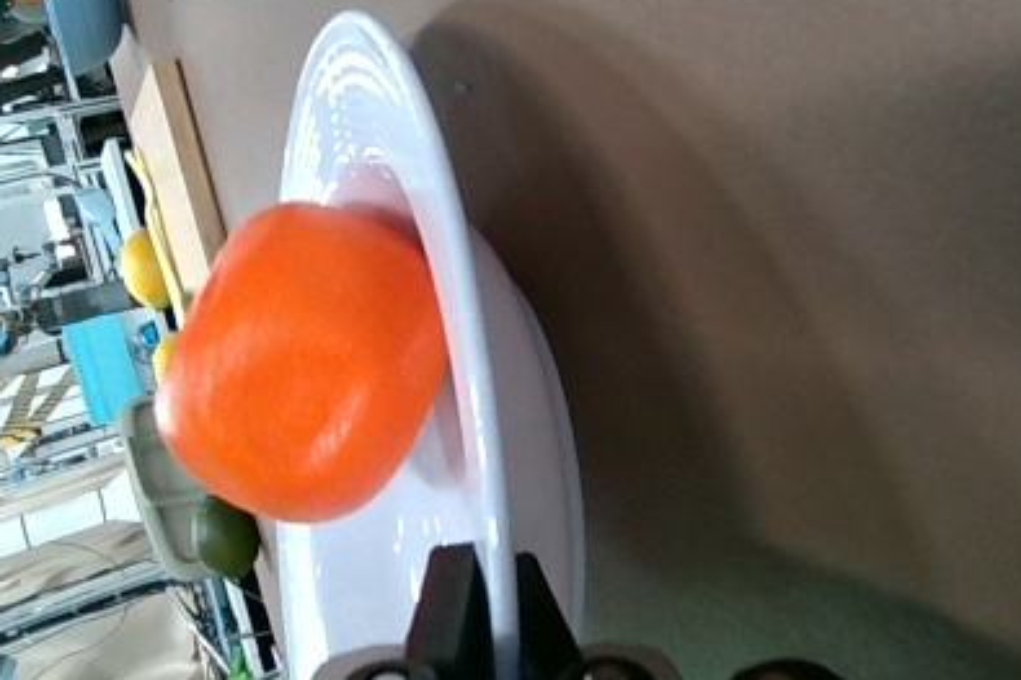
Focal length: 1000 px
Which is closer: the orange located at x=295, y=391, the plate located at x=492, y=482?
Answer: The plate is nearer.
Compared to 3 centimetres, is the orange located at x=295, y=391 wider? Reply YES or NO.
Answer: YES.
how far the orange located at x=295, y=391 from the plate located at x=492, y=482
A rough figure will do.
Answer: Close to 8 centimetres.
